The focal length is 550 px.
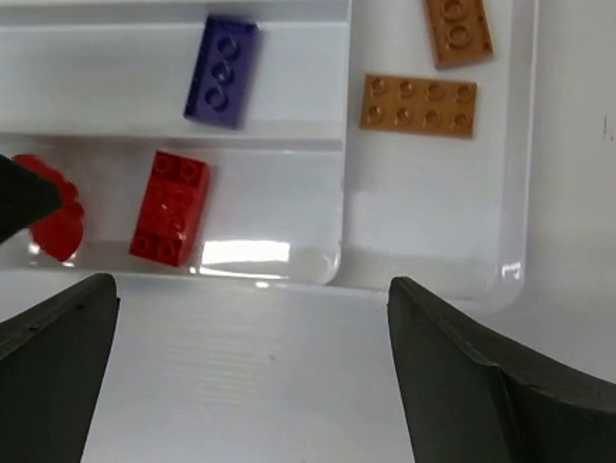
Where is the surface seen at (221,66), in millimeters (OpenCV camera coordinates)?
(-53, -100, 329)

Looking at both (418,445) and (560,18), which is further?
(560,18)

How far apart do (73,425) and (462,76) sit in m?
0.284

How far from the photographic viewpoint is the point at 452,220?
0.322 metres

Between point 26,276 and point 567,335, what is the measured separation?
32.7cm

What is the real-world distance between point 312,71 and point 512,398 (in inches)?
11.16

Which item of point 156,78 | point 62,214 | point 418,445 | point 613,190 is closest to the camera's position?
point 418,445

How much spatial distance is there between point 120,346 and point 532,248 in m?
0.251

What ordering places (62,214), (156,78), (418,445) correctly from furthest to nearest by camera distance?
(156,78)
(62,214)
(418,445)

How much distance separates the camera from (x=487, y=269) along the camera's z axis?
320 mm

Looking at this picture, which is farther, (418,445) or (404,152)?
(404,152)

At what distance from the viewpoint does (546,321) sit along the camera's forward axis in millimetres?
318

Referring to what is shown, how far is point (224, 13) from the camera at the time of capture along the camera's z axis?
13.02 inches

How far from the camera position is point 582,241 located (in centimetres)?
31.9

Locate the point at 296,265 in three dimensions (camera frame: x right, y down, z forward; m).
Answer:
(-0.008, 0.020, 0.327)

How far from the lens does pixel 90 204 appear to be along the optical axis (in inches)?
13.32

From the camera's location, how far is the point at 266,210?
12.98 inches

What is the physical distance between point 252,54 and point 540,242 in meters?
0.199

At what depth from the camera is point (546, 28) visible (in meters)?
0.326

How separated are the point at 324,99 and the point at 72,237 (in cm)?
16.6

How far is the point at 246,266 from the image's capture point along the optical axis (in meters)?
0.329

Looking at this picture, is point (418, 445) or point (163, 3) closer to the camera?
point (418, 445)

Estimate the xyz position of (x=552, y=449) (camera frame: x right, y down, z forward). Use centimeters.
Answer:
(2.8, 2.5, 6.6)
